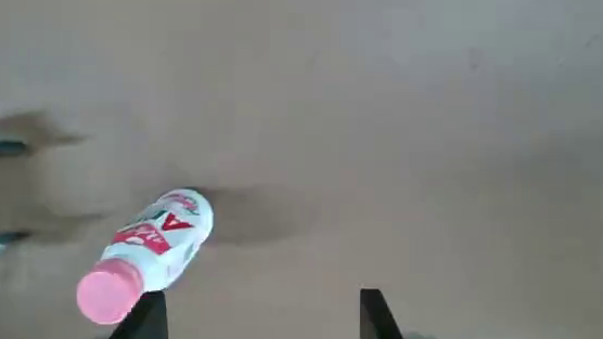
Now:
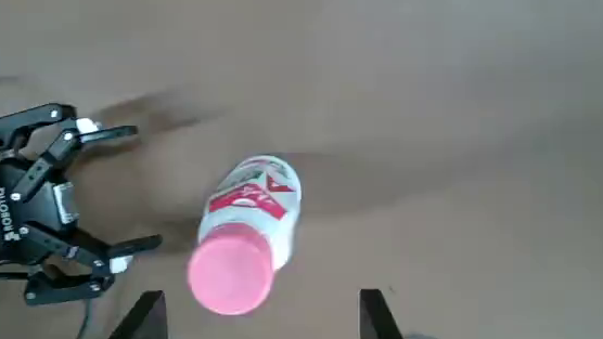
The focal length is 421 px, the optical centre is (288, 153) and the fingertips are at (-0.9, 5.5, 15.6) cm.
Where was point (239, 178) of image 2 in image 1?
[147, 213]
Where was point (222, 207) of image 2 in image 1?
[118, 242]
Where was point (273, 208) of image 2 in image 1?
[159, 245]
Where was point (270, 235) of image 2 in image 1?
[144, 268]
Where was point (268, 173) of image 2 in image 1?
[172, 212]
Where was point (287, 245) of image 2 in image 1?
[169, 272]
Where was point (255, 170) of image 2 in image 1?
[162, 209]
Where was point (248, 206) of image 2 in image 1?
[136, 244]
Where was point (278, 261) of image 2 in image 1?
[148, 287]
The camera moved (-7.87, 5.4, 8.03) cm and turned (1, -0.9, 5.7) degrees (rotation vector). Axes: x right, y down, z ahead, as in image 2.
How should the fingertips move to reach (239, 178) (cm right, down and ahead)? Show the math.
Match in image 1: (147, 213)
Lens distortion: small
Corrected for the turn = (147, 213) rotated by (-1, 0.9, -5.7) degrees = (161, 234)
Disparity in x = 161 - 239 = -78 px
Pixels from centre = 161 - 288 = -127 px
Depth = (focal length · move right - pixels from centre · move ahead) / disparity = (421 · (-7.87) - (-127) · 8.03) / (-78) = (-3313.27 - (-1019.81)) / (-78) = -2293.46 / (-78) = 29.4 cm
Right of the camera = (x - centre x) · depth / focal length = (239 - 288) · 29.4 / 421 = -3.4 cm
Down from the camera = (y - centre y) · depth / focal length = (178 - 153) · 29.4 / 421 = 1.7 cm
Offset = (right, down, depth) - fingertips = (-3.4, 1.7, 29.4) - (-0.9, 5.5, 15.6) = (-2.5, -3.8, 13.8) cm
Between the fingers? no
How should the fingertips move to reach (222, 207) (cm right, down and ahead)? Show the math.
Match in image 1: (118, 242)
Lens distortion: small
Corrected for the turn = (118, 242) rotated by (-1, 0.9, -5.7) degrees = (135, 265)
Disparity in x = 135 - 222 = -87 px
Pixels from centre = 135 - 288 = -153 px
Depth = (focal length · move right - pixels from centre · move ahead) / disparity = (421 · (-7.87) - (-153) · 8.03) / (-87) = (-3313.27 - (-1228.59)) / (-87) = -2084.68 / (-87) = 24.0 cm
Right of the camera = (x - centre x) · depth / focal length = (222 - 288) · 24.0 / 421 = -3.8 cm
Down from the camera = (y - centre y) · depth / focal length = (207 - 153) · 24.0 / 421 = 3.1 cm
Offset = (right, down, depth) - fingertips = (-3.8, 3.1, 24.0) - (-0.9, 5.5, 15.6) = (-2.9, -2.4, 8.4) cm
Between the fingers? no
